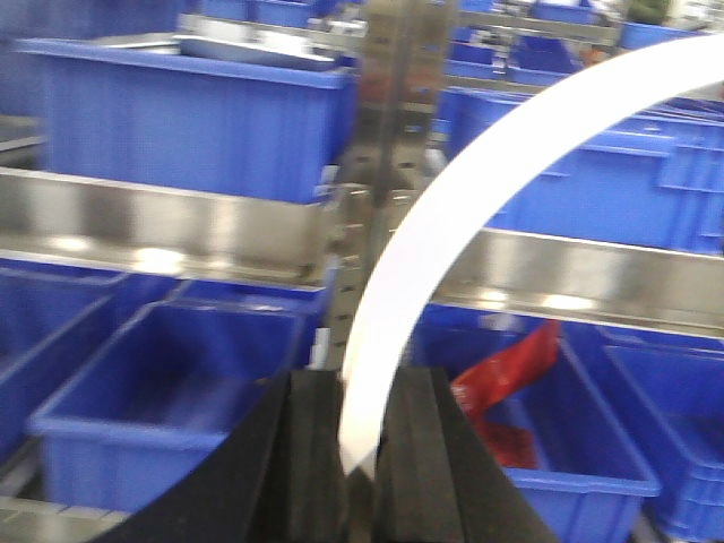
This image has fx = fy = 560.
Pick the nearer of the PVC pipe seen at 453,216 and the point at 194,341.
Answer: The PVC pipe seen at 453,216.
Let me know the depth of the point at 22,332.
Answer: 112.4 cm.
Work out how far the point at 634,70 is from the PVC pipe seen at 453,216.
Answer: 3.6 cm.
